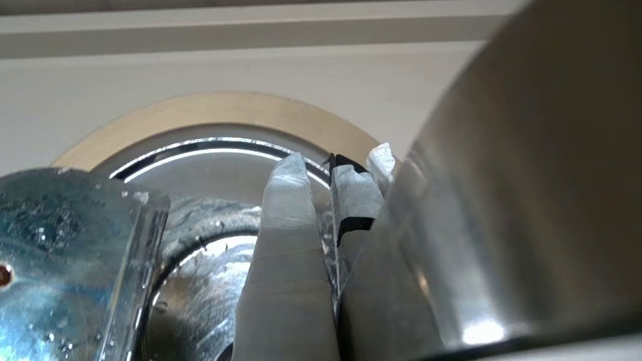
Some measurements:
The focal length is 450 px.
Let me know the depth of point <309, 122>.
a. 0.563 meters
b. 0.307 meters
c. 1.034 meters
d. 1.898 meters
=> b. 0.307 meters
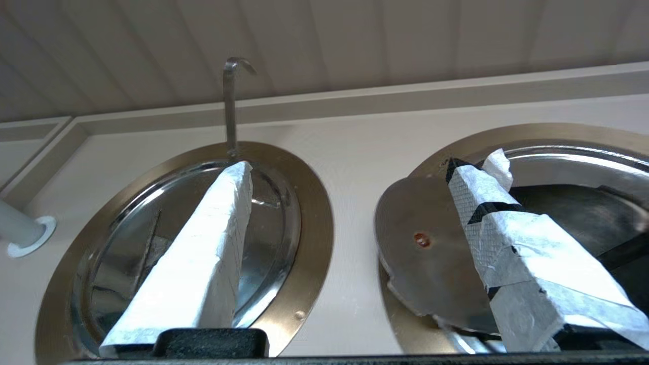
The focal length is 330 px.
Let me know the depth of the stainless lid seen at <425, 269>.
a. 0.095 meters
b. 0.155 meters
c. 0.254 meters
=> c. 0.254 meters
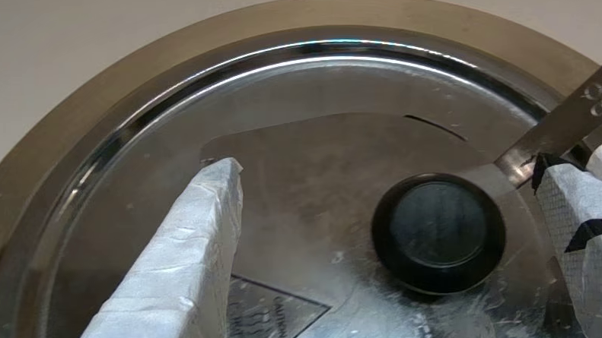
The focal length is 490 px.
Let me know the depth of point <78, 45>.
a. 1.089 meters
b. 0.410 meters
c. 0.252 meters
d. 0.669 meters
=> c. 0.252 meters
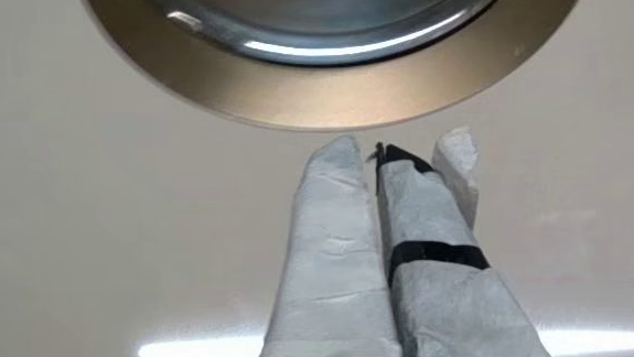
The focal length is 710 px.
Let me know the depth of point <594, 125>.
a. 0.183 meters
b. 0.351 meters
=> b. 0.351 meters
